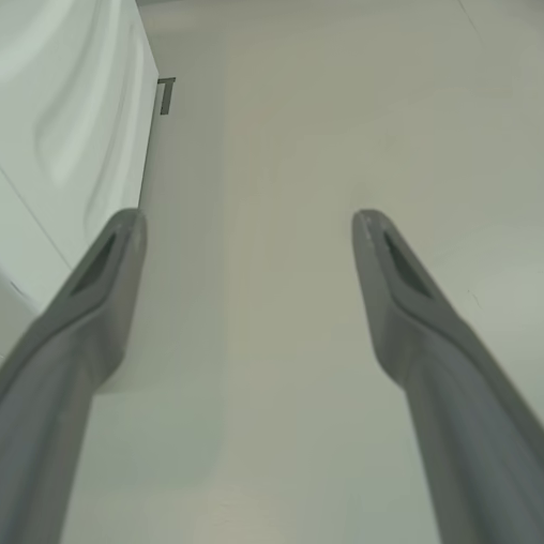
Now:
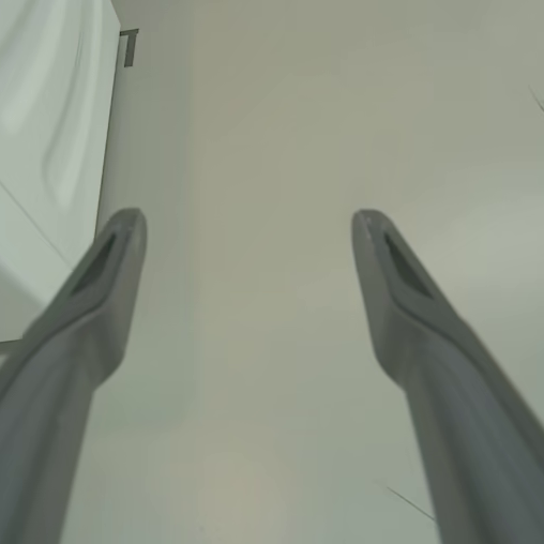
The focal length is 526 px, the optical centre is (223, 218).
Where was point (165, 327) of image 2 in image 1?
[192, 379]
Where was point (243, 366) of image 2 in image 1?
[270, 425]
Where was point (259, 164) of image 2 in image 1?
[290, 218]
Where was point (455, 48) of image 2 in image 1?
[487, 112]
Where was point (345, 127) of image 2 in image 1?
[376, 186]
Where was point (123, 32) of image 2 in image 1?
[161, 80]
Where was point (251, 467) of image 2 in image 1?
[275, 532]
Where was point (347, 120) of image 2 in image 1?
[378, 179]
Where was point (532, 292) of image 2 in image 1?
out of view
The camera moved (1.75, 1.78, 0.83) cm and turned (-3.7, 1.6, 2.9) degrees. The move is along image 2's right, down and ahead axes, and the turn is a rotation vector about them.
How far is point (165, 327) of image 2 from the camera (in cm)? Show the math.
Same point in image 1: (192, 379)
Lens distortion: small
With the camera's turn undone = (192, 379) rotated by (3.7, -1.6, -2.9) degrees = (185, 344)
Parallax in x = 185 - 165 = 20 px
Pixels from centre = 185 - 223 = -38 px
Depth = (focal length × move right - pixels from centre × move ahead) / parallax = (526 × 1.75 - (-38) × 0.83) / 20 = (920.5 - (-31.54)) / 20 = 952.04 / 20 = 47.6 cm
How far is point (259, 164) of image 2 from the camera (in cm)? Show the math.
Same point in image 1: (290, 218)
Lens distortion: small
With the camera's turn undone = (290, 218) rotated by (3.7, -1.6, -2.9) degrees = (274, 181)
Parallax in y = 181 - 164 = 17 px
Pixels from centre = 181 - 218 = -37 px
Depth = (focal length × move down - pixels from centre × move ahead) / parallax = (526 × 1.78 - (-37) × 0.83) / 17 = (936.28 - (-30.71)) / 17 = 966.99 / 17 = 56.9 cm
